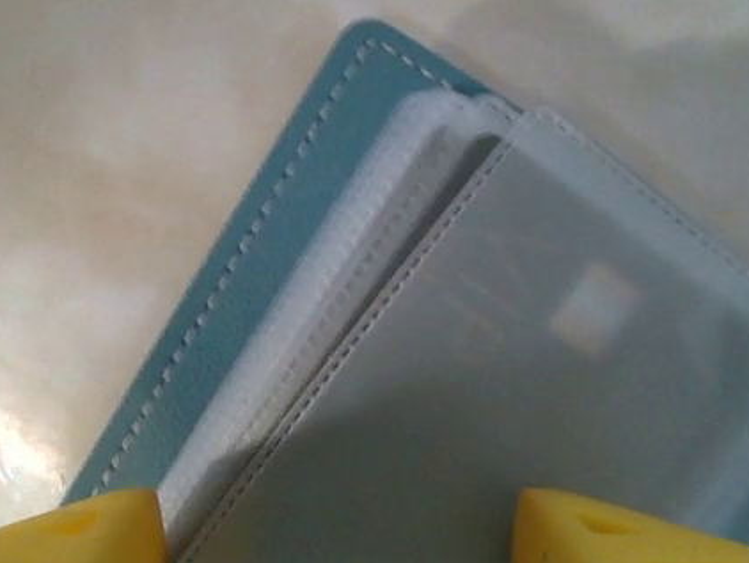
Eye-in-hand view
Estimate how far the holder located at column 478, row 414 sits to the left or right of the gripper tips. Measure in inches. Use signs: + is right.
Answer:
0.7
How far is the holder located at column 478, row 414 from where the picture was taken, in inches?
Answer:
3.6
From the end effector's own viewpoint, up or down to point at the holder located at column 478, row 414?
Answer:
up
